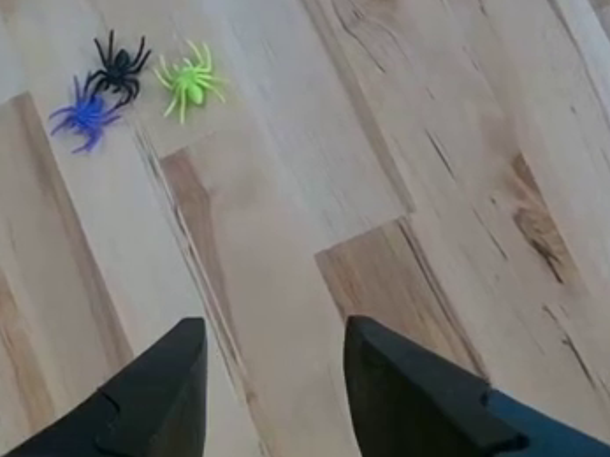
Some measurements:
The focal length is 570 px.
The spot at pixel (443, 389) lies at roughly 3 inches from the camera.
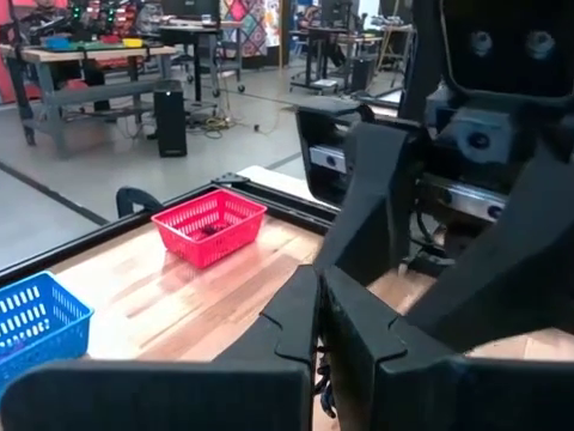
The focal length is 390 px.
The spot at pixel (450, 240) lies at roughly 7 inches from the camera.
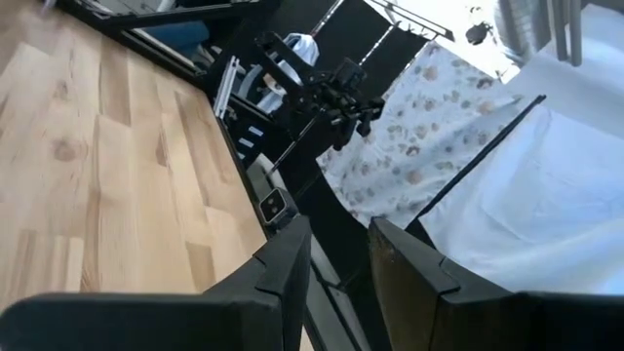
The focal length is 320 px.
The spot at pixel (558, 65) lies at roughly 74 inches from the camera.
